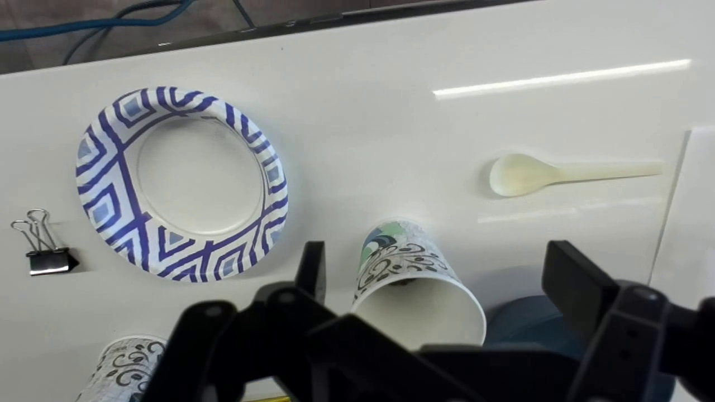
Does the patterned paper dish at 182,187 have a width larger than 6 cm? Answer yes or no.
Yes

